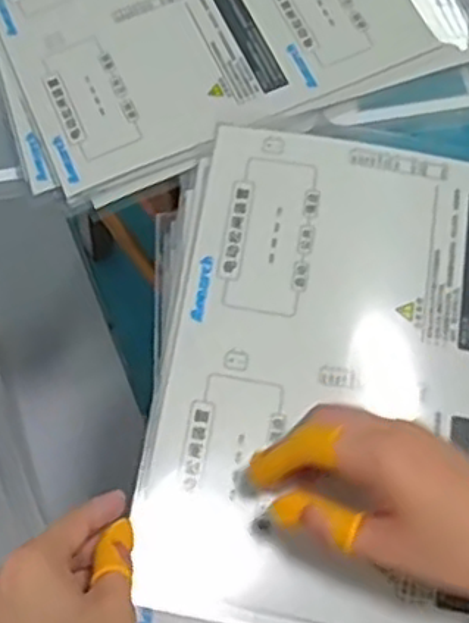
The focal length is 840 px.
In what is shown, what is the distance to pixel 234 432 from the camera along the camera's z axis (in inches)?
18.90

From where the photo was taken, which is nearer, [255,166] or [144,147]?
[255,166]

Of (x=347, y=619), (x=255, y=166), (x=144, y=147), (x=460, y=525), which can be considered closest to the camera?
(x=460, y=525)

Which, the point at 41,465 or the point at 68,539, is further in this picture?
the point at 41,465

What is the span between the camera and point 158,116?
1.953ft

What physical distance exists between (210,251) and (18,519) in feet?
1.684

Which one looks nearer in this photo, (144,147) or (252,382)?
(252,382)

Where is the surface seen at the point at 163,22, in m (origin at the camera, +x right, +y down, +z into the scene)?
(-0.053, -0.219, 0.620)

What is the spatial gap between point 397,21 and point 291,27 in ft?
0.263

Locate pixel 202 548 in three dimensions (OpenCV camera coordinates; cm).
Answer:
(-1.7, 12.4, 45.8)

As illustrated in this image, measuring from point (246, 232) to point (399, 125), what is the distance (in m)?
0.177

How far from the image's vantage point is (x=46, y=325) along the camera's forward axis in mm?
1223

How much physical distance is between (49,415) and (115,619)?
79.7 cm

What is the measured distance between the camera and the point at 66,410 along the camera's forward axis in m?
1.143

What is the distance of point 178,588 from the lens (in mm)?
451

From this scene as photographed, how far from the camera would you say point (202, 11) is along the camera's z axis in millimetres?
625

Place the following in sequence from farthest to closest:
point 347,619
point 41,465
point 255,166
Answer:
1. point 41,465
2. point 255,166
3. point 347,619

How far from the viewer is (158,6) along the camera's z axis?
62.5 cm

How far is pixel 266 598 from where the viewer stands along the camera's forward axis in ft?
1.483

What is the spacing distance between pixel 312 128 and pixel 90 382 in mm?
656

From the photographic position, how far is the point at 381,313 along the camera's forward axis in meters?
0.693

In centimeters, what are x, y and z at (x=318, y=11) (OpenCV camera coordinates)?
(6.4, -22.7, 62.1)

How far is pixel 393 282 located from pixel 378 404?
0.101 m
